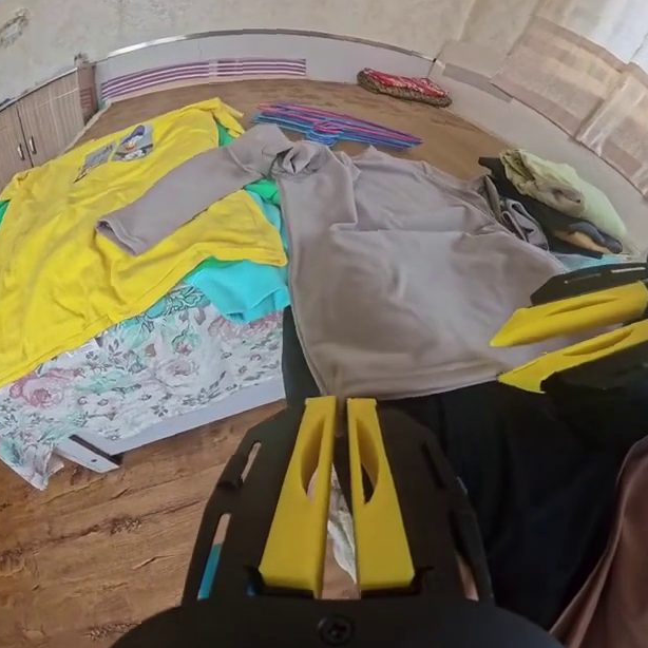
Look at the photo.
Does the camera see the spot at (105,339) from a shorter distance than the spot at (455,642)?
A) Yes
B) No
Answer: B) No
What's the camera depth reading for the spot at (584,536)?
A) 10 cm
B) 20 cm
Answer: A) 10 cm
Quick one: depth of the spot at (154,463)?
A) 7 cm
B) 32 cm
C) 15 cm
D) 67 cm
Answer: D) 67 cm
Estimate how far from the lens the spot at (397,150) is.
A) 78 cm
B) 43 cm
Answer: A) 78 cm
